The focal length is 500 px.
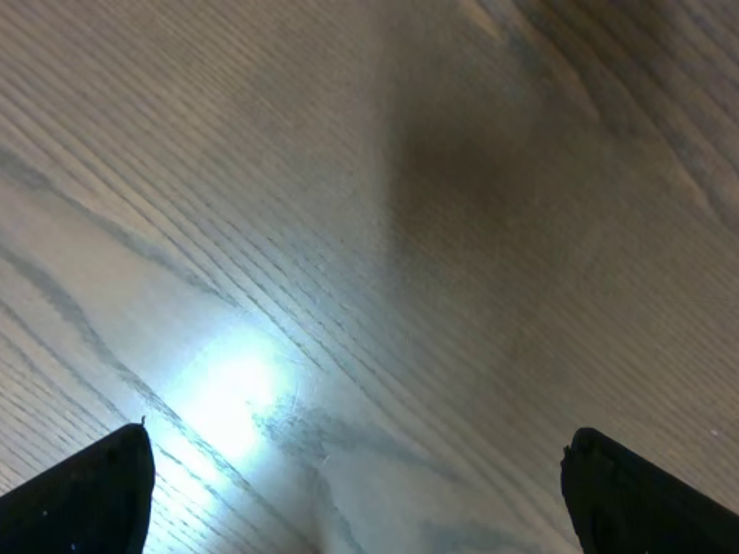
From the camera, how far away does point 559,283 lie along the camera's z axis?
25.1cm

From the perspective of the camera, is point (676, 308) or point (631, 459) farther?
point (676, 308)

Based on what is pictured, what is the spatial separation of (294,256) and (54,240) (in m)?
0.12

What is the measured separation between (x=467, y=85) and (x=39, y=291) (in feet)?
0.79

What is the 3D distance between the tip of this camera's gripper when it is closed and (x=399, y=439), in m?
0.17

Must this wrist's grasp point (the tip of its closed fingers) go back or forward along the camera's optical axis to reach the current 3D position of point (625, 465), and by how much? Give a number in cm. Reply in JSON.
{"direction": "back", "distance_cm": 1.8}

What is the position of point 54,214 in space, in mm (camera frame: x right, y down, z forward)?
(-160, -32, 249)

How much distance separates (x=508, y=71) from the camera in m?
0.24

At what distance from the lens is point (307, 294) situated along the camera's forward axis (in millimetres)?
251

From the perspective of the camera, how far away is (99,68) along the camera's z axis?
0.24m

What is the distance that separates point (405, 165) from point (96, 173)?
0.509 ft

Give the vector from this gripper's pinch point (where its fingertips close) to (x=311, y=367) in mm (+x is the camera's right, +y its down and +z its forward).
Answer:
(-27, 12, 159)

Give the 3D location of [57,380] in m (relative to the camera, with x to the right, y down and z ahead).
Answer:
(-0.163, 0.054, 0.256)

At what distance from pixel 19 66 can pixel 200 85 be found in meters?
0.09

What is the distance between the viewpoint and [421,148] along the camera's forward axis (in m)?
0.24

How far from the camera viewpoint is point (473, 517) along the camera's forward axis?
26.1 cm

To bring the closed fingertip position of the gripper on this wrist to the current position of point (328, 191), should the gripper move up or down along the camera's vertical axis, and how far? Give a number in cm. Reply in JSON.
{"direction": "up", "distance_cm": 7.6}

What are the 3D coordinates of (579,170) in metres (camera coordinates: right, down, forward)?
(0.103, -0.052, 0.246)

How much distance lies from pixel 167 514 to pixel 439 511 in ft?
0.47

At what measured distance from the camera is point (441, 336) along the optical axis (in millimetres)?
253

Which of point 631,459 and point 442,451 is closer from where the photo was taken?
point 631,459

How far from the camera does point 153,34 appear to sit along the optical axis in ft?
0.79

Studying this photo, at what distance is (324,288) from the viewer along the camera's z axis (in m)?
0.25

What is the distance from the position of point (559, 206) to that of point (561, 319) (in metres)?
0.06

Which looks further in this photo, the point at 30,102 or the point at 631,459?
the point at 30,102
